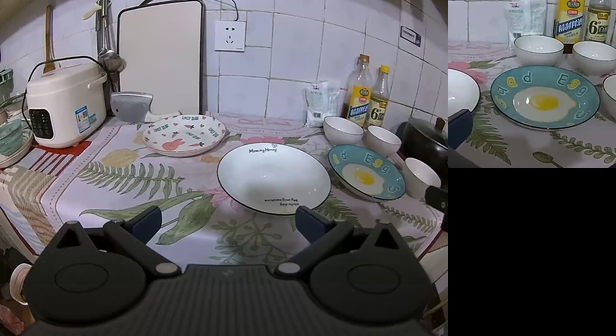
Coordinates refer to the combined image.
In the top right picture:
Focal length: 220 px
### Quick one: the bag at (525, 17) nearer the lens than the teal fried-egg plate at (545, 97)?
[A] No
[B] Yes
A

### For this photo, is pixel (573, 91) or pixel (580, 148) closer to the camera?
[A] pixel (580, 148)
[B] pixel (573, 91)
A

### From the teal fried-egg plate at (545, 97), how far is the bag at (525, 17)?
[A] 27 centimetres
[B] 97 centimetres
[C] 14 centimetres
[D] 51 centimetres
A

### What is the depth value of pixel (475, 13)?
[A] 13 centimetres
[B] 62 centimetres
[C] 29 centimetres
B

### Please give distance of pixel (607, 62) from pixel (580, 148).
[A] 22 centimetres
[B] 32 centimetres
A

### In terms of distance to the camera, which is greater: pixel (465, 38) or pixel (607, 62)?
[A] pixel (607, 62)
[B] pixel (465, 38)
B

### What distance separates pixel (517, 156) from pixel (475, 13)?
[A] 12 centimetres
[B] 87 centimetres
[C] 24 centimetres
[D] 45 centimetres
D

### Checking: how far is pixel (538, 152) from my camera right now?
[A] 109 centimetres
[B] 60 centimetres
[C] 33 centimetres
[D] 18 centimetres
C

